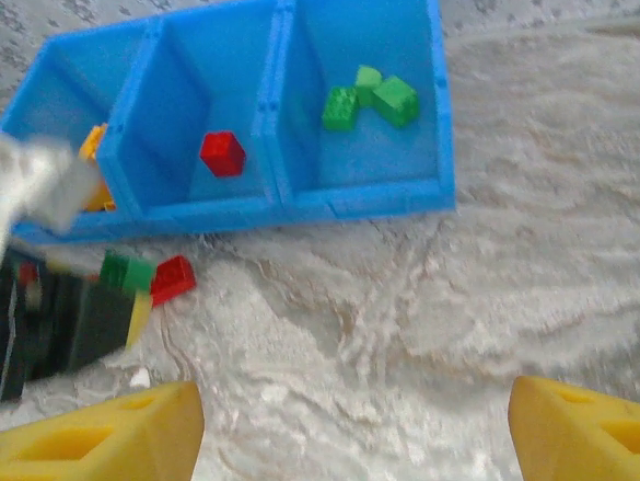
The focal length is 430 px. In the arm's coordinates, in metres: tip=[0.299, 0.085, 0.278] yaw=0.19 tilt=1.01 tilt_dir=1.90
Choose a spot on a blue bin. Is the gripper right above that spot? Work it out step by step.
Blue bin: at (361, 203)
Going straight down, the gripper lands at: (432, 468)
Offset right in the image ≈ -0.035 m
Offset up in the image ≈ 0.205 m
Image right, in the arm's axes = (cos(yaw), sin(yaw)) = (cos(0.19), sin(0.19)) = (0.982, 0.189)
Image up, in the arm's axes = (-sin(yaw), cos(yaw)) = (-0.189, 0.982)
Move = offset right × image right + offset up × image up = -0.035 × (0.982, 0.189) + 0.205 × (-0.189, 0.982) = (-0.073, 0.195) m
Target = tip + move = (0.299, 0.085) + (-0.073, 0.195) = (0.226, 0.280) m
Length of the move = √((-0.073)² + 0.195²) = 0.208 m
Lined up (within 0.02 m)? 0.208 ≥ 0.02, so no
